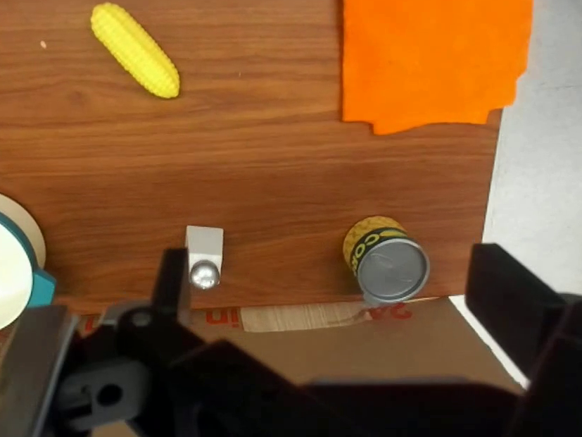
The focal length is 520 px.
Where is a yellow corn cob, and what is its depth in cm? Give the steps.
Pixel: (136, 51)
Opposite edges: (120, 65), (151, 37)
Size in pixels = sqrt((151 - 120)**2 + (65 - 37)**2) = 42 px
True size ~ 3.4 cm
Depth = focal length * true size / size in pixels = 520 * 3.4 / 42 = 42.1 cm
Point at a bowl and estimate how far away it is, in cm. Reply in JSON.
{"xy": [24, 227], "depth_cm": 45.1}
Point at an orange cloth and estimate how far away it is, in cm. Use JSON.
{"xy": [431, 40], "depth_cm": 43.7}
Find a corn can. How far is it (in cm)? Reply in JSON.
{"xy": [392, 270], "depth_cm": 45.8}
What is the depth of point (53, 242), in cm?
49.3
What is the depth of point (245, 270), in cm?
51.3
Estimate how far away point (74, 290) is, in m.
0.512
